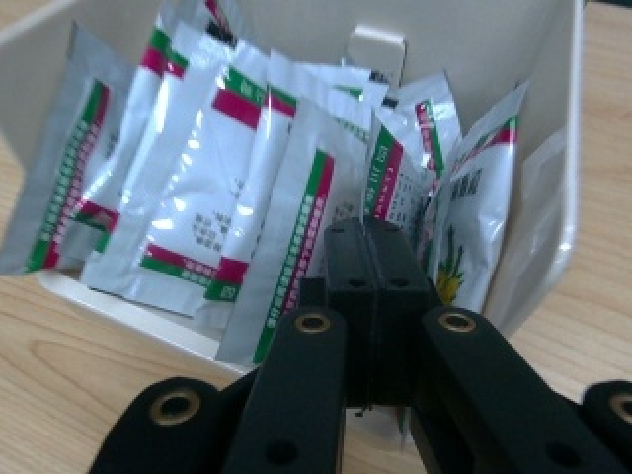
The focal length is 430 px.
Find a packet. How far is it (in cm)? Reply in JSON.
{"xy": [81, 131], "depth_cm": 12.1}
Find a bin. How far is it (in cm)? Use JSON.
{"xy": [500, 42], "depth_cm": 16.9}
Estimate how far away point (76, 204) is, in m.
0.122
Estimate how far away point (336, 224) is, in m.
0.119
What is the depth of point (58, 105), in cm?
11.4
